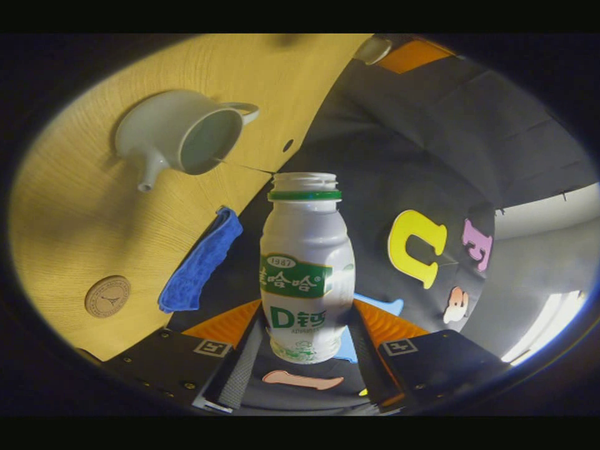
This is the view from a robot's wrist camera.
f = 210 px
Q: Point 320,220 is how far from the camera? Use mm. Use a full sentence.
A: The camera is separated from point 320,220 by 100mm.
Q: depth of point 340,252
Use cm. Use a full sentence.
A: From where the picture was taken, point 340,252 is about 10.2cm away.
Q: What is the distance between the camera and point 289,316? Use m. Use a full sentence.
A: The distance from the camera to point 289,316 is 0.104m.
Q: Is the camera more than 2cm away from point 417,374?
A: Yes
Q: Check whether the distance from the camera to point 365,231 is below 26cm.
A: No
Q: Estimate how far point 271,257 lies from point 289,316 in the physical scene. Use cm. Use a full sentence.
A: The estimated distance from point 271,257 to point 289,316 is 4.0cm.
